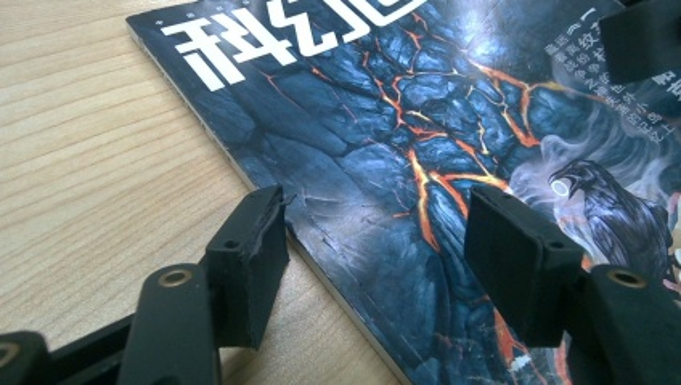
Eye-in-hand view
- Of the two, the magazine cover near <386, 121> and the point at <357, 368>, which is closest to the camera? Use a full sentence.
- Between the magazine cover near <386, 121> and the point at <357, 368>, the lens is nearest to the point at <357, 368>.
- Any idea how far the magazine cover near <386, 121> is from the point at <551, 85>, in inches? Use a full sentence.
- Measured in 3D, the distance from the magazine cover near <386, 121> to the point at <551, 85> is 3.4 inches.
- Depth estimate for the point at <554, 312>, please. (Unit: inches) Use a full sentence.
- Seen from the camera, the point at <554, 312> lies at a depth of 2.7 inches.
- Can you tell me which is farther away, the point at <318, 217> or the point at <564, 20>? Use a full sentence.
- Out of the point at <318, 217> and the point at <564, 20>, the one further from the camera is the point at <564, 20>.
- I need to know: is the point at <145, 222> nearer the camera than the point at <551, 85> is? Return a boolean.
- true
